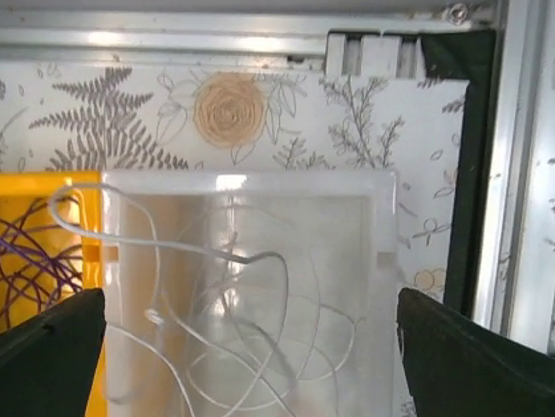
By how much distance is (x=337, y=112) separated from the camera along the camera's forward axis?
0.920 feet

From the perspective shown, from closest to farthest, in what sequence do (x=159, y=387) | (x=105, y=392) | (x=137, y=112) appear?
(x=105, y=392), (x=159, y=387), (x=137, y=112)

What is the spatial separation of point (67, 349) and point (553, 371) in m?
0.098

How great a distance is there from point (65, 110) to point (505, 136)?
24.2cm

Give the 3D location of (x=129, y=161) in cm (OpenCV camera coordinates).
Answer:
(-8.5, -2.7, 29.6)

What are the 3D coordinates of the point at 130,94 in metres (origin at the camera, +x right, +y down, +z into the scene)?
(-0.083, -0.064, 0.295)

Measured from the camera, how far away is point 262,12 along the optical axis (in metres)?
0.313

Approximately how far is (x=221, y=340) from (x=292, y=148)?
113 millimetres

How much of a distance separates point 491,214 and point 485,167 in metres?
0.025

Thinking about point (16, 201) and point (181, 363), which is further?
point (16, 201)

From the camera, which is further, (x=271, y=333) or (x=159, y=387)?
(x=271, y=333)

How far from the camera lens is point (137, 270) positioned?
0.735ft

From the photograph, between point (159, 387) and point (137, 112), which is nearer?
point (159, 387)

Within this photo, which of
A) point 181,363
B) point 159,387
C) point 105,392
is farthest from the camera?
point 181,363

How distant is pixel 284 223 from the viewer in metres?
0.282

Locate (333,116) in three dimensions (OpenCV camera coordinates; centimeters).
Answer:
(3.0, -4.9, 28.1)

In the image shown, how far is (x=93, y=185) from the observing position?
0.706 feet

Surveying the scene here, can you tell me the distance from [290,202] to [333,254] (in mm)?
36

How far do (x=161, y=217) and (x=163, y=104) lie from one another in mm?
79

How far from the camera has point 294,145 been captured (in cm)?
28.3

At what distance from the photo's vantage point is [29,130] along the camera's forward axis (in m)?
0.303

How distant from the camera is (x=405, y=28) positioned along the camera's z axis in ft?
0.978

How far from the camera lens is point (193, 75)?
0.291 m
